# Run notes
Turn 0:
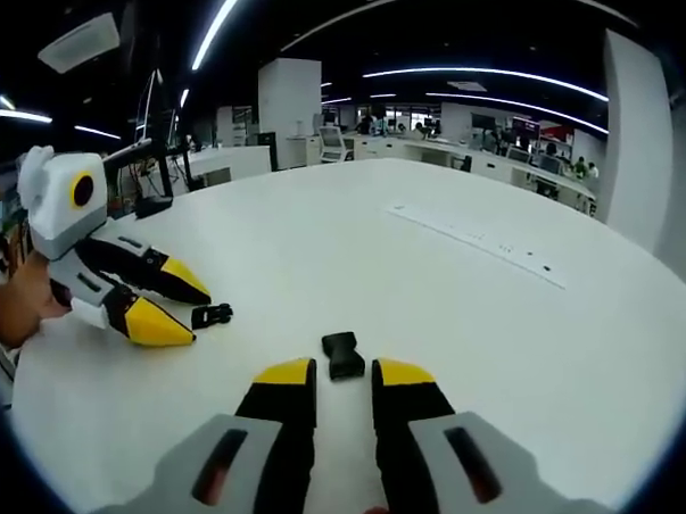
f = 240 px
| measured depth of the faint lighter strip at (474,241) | 0.254 metres |
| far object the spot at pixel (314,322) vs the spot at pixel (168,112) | The spot at pixel (168,112) |
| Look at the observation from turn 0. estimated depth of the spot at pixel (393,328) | 0.149 metres |
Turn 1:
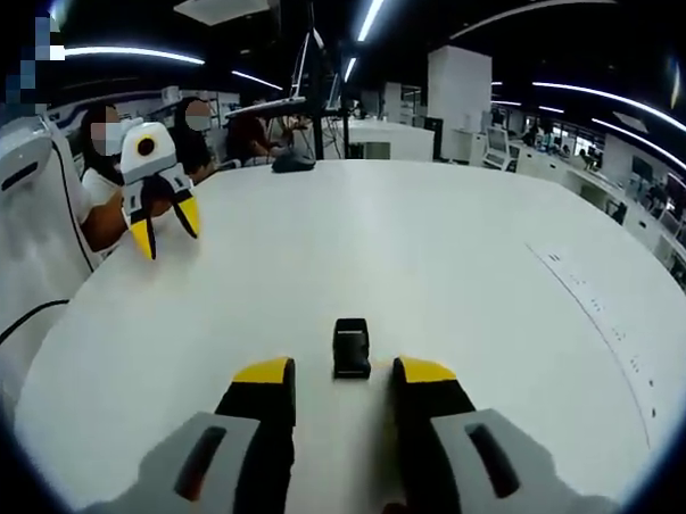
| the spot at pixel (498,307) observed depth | 0.151 metres |
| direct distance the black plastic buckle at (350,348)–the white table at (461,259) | 0.142 metres |
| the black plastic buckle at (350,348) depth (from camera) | 0.123 metres |
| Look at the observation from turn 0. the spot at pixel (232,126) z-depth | 4.594 metres |
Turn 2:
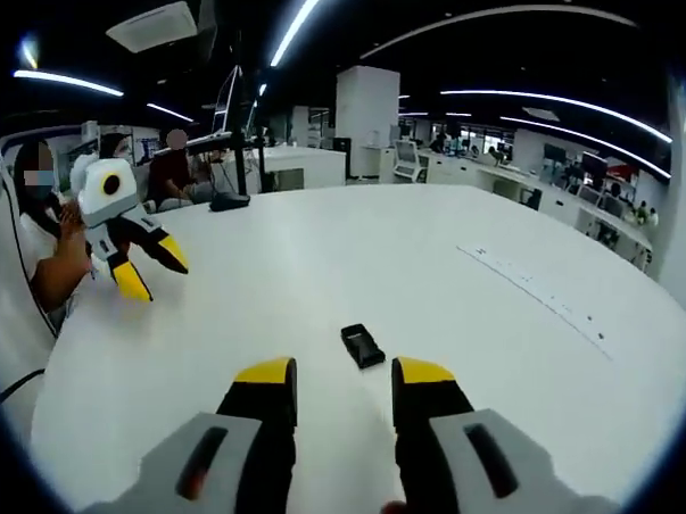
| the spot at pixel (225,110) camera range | 0.614 metres |
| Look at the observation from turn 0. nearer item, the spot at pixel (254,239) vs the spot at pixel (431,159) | The spot at pixel (254,239) |
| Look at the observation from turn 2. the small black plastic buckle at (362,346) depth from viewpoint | 0.164 metres |
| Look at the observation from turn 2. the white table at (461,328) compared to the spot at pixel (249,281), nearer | The white table at (461,328) |
